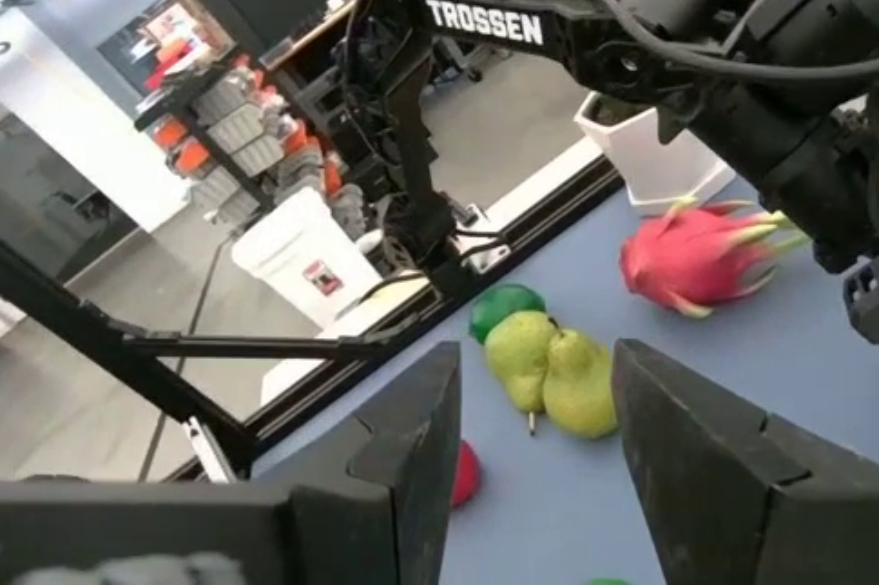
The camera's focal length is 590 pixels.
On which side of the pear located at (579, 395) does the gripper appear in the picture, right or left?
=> left
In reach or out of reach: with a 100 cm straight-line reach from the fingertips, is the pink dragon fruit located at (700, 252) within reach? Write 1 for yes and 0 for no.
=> 1
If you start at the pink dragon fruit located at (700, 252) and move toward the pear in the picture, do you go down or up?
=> down
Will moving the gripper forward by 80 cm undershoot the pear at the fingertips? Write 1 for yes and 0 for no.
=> 0
